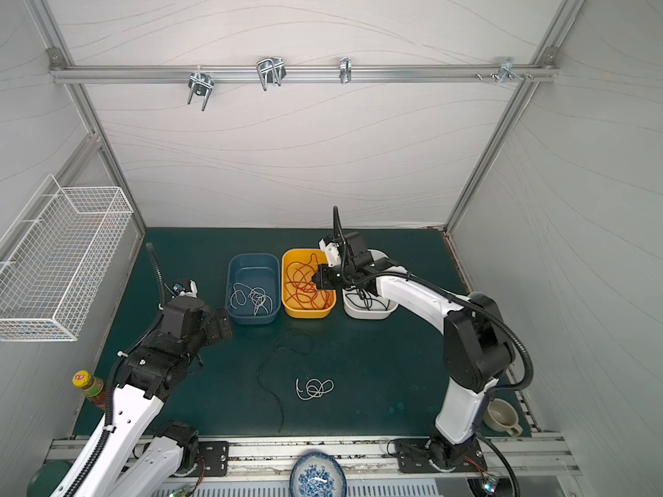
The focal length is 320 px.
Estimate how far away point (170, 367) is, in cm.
49.9
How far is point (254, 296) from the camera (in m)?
1.019
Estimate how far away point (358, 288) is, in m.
0.686
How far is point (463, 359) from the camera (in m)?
0.492
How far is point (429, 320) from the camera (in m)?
0.560
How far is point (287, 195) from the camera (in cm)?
114.5
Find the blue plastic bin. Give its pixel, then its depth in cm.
(253, 284), 106.2 cm
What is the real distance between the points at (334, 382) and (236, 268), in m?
0.467
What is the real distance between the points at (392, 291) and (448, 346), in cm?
15.4
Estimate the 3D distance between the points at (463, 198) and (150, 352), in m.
1.113
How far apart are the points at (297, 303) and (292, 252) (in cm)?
18.3
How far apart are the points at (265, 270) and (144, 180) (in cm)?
50.7
